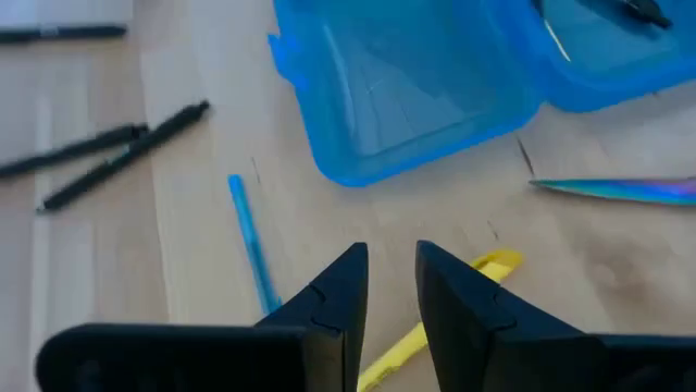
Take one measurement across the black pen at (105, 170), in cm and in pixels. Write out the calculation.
Actual size ≈ 14.5 cm
Endpoints: (41, 213), (208, 103)
Size in pixels = √((208 - 41)² + (213 - 103)²) = 200 px
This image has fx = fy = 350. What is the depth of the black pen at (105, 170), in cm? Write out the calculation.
Depth = focal length × actual size / size in pixels = 350 × 14.5 / 200 = 25.4 cm
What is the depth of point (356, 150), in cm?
23.3
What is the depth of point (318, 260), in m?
0.212
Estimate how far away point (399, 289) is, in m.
0.199
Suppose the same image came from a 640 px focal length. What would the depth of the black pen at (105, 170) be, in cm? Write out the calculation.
Depth = focal length × actual size / size in pixels = 640 × 14.5 / 200 = 46.4 cm
